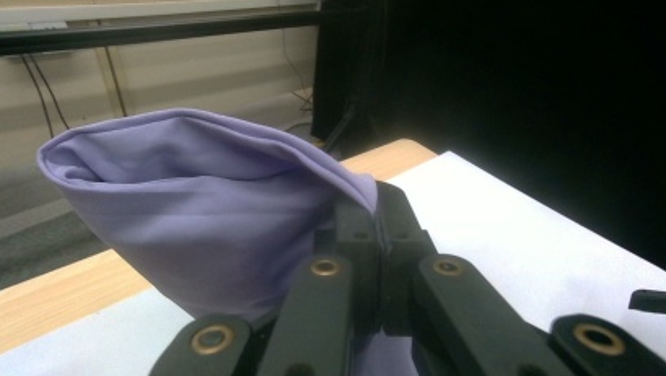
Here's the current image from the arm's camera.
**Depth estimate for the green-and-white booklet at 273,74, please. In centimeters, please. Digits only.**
Not in this picture.

